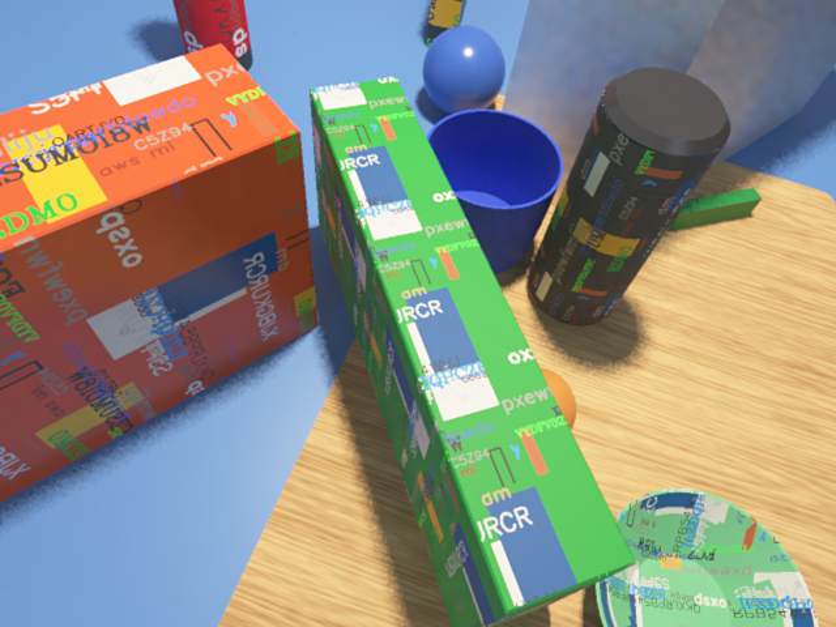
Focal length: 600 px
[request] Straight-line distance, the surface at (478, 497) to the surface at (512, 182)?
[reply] 24 cm.
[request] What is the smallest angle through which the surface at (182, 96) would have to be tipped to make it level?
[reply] 0 degrees.
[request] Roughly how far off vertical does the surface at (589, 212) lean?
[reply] 0 degrees.
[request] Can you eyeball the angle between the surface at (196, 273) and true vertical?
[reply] 0 degrees.
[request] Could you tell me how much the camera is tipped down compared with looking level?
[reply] 57 degrees.
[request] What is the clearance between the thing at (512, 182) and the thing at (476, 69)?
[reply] 5 cm.
